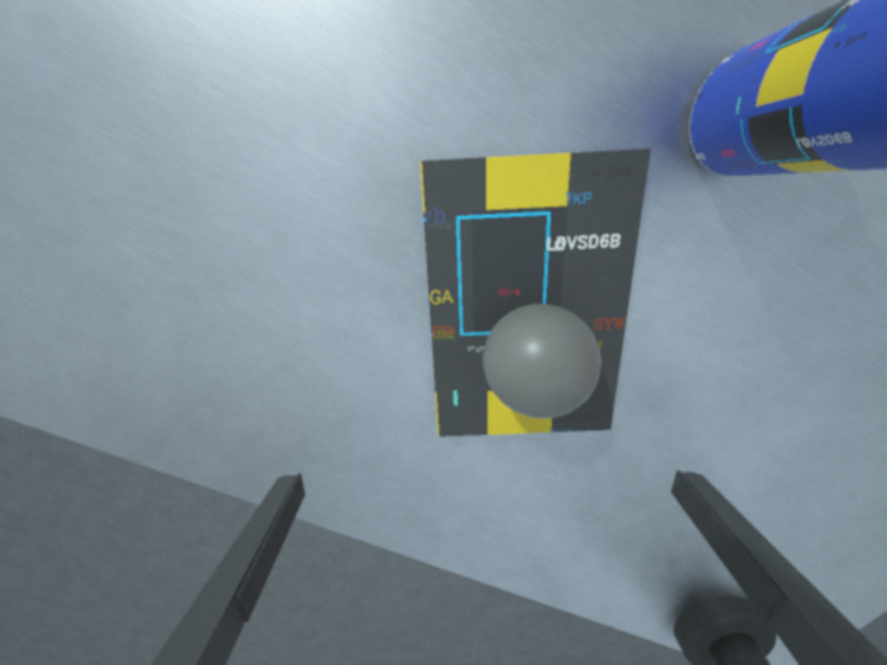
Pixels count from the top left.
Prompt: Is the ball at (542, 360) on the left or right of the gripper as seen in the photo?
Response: right

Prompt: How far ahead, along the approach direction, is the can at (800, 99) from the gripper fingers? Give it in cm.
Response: 9.6 centimetres

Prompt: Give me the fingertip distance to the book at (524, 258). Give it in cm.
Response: 16.2 centimetres

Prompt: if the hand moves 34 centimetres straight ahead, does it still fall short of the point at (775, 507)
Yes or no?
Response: no

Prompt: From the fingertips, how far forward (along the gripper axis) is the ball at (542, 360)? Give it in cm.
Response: 9.2 centimetres

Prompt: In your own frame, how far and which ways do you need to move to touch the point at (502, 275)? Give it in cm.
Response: right by 2.5 centimetres, up by 1.9 centimetres and forward by 15.5 centimetres

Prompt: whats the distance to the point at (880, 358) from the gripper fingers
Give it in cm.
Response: 35.5 centimetres

